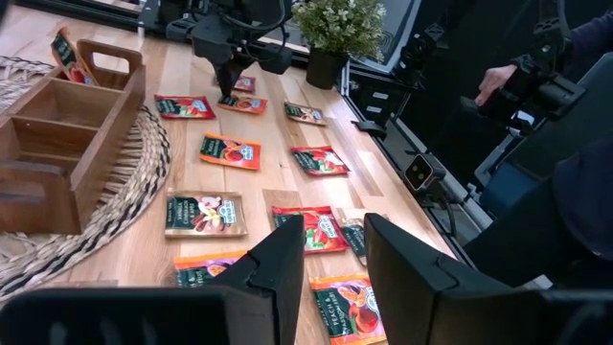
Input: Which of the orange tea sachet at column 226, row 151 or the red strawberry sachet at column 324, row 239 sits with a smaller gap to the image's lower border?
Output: the red strawberry sachet
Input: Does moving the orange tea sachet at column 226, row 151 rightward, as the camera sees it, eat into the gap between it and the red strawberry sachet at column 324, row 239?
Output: yes
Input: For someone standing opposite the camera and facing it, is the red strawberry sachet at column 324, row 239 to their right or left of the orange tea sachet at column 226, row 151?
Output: left
